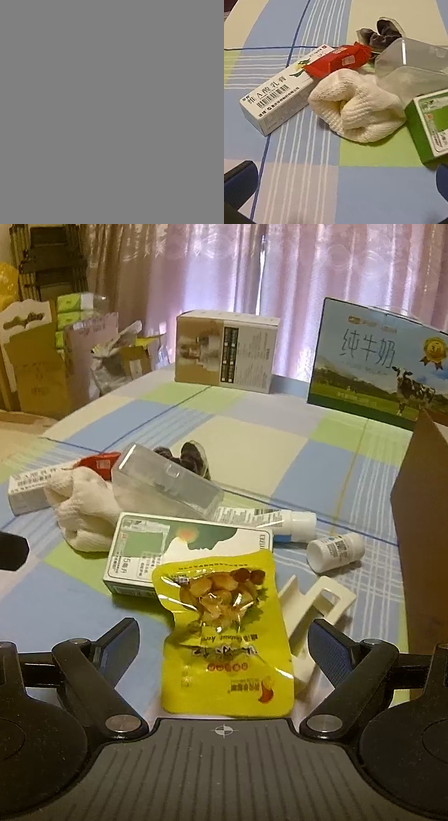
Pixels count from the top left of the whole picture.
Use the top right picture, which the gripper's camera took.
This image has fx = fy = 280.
(1) Is distance camera to the red packet at 344,59 smaller than 20 centimeters? (yes/no)
Solution: no
(2) At what distance from the camera does the long white ointment box at 284,92 appear? Answer in a sentence.
Solution: Looking through the camera, the long white ointment box at 284,92 is about 27.2 centimeters away.
(3) Guess how far the cloth at 358,109 is from the lens. Answer in a sentence.
Solution: Relative to the camera, the cloth at 358,109 sits at a depth of 23.4 centimeters.
(4) I want to know how far the spot at 375,129 is from the camera. Answer in a sentence.
Solution: The spot at 375,129 has a depth from the camera of 24.6 centimeters.
(5) If you stretched a string from the spot at 314,68 straight to the long white ointment box at 284,92, how long would it be? Answer in a sentence.
Solution: The Euclidean distance from the spot at 314,68 to the long white ointment box at 284,92 measures 3.9 centimeters.
(6) As seen in the photo, which lies farther from the camera: the spot at 295,23 or the spot at 305,189? Answer in a sentence.
Solution: Of the spot at 295,23 and the spot at 305,189, the camera is farther from the spot at 295,23.
